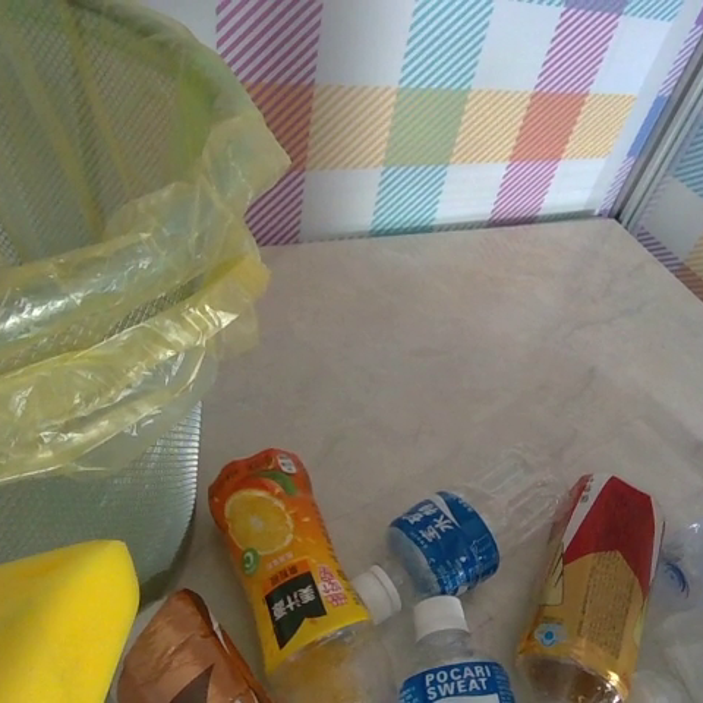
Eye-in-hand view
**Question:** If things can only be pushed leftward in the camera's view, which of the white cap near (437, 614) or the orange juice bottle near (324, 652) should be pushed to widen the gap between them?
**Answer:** the orange juice bottle

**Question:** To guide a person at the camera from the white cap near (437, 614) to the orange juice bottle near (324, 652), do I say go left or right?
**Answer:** left

